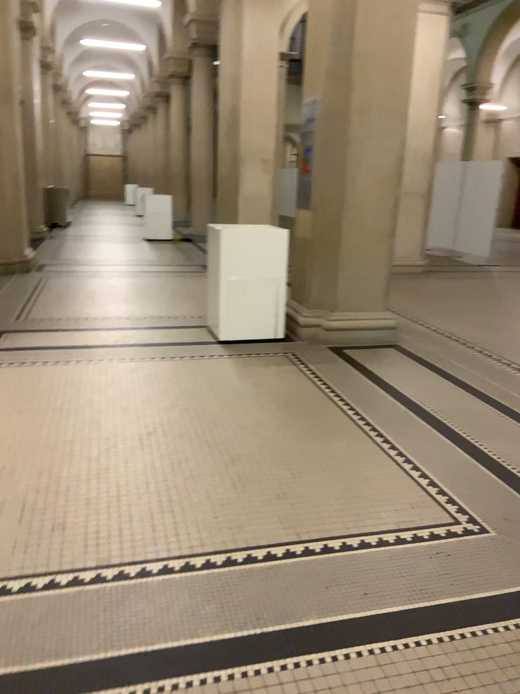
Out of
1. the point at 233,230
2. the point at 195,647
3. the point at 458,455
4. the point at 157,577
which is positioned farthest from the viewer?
the point at 233,230

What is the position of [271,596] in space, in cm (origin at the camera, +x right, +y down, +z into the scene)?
(3, 88, 201)

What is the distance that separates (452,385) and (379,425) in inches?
40.5

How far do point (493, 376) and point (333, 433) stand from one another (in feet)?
5.75

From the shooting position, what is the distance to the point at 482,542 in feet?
7.78

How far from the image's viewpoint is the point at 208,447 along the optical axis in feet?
10.2

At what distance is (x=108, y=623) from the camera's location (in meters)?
1.86

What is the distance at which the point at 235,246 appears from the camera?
492cm

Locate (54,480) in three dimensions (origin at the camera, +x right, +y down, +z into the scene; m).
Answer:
(-0.97, 0.63, 2.71)

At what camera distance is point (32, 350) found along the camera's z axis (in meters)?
4.65

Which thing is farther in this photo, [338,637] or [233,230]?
[233,230]

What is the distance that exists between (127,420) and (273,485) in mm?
1100

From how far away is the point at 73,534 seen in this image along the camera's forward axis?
232cm

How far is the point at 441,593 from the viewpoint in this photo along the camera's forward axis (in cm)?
206

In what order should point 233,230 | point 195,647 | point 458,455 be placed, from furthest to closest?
point 233,230 → point 458,455 → point 195,647

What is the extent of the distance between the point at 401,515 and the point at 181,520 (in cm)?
96

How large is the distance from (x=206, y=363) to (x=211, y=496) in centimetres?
197

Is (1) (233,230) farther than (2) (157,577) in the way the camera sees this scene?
Yes

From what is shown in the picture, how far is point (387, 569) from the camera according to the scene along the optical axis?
7.16 ft

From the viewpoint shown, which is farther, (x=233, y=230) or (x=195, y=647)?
(x=233, y=230)

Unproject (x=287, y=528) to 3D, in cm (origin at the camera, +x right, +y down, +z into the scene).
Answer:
(11, 76, 241)

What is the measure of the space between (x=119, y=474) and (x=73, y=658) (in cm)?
112

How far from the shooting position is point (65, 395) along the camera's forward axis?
12.3ft
